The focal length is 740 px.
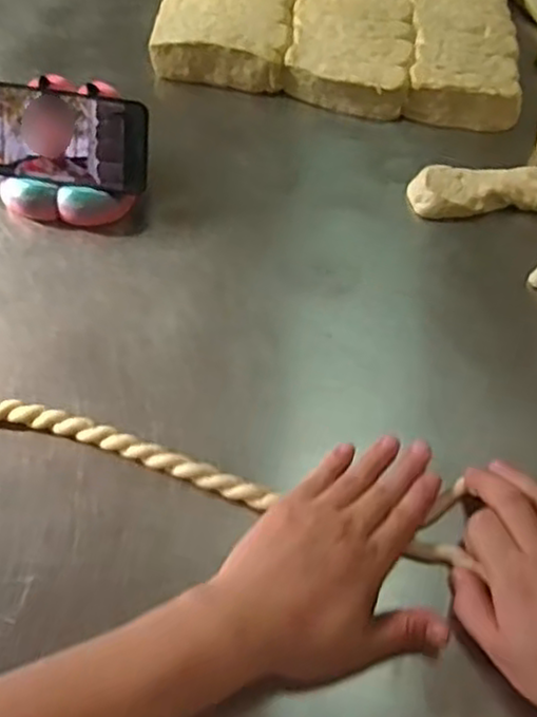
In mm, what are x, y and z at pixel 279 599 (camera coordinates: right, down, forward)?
(7, 142, 441)

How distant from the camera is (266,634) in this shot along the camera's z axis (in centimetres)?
43.0

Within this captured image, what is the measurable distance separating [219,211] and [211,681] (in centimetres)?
39.5

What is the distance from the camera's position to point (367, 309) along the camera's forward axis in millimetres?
622

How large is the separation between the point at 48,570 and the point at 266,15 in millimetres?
550

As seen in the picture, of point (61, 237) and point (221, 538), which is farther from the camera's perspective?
point (61, 237)

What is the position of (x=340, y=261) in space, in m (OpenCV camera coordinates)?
(0.063, -0.085, 0.643)

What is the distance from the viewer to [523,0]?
79.7 centimetres

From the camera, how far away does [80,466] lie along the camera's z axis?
1.756 feet

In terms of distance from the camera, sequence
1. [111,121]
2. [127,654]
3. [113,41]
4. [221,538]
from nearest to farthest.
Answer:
[127,654] < [221,538] < [111,121] < [113,41]

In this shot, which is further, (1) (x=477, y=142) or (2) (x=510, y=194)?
(1) (x=477, y=142)

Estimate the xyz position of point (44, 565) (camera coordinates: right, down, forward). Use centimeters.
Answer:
(-14.7, 13.6, 49.8)

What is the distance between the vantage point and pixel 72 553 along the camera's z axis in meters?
0.50

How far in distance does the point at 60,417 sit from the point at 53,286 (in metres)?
0.13

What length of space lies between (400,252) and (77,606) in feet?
1.25

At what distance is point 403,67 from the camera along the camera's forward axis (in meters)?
0.70

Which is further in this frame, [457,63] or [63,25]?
[63,25]

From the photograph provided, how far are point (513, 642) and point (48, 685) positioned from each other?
0.857 ft

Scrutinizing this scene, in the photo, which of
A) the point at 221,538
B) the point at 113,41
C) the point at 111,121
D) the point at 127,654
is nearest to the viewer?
the point at 127,654

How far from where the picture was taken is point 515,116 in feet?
2.30

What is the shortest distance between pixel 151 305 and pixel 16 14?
0.41 meters

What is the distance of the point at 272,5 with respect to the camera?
73.0cm

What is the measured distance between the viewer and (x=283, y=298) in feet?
2.04
